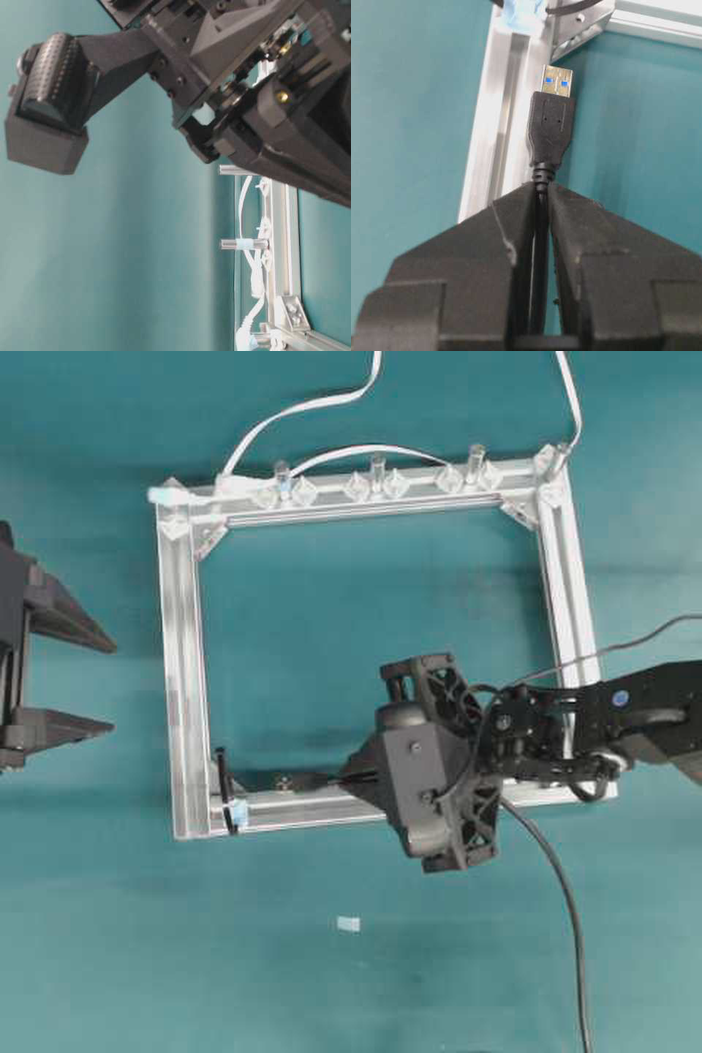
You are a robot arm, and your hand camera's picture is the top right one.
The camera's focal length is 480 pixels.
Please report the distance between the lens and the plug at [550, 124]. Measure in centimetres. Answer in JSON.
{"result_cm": 16.3}
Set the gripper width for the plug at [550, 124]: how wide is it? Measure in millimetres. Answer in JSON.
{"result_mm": 15}
